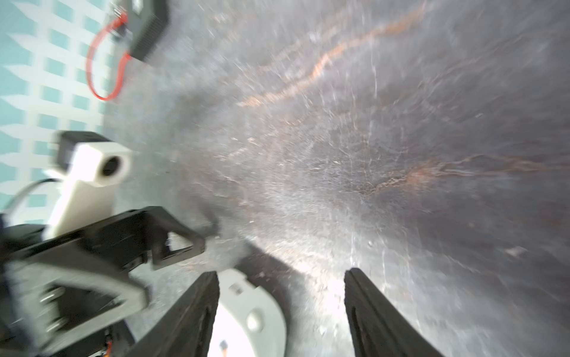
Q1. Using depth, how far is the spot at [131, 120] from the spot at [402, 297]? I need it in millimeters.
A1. The spot at [131, 120] and the spot at [402, 297] sit about 495 millimeters from each other.

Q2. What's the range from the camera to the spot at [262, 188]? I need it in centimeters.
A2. The spot at [262, 188] sits 20 centimeters from the camera.

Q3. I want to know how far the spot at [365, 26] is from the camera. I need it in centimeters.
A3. Along the camera's viewing axis, the spot at [365, 26] is 15 centimeters out.

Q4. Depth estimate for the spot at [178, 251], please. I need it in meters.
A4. In camera coordinates, the spot at [178, 251] has a depth of 0.23 meters.

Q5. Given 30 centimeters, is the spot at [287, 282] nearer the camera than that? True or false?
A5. true

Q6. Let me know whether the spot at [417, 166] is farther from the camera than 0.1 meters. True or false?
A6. true

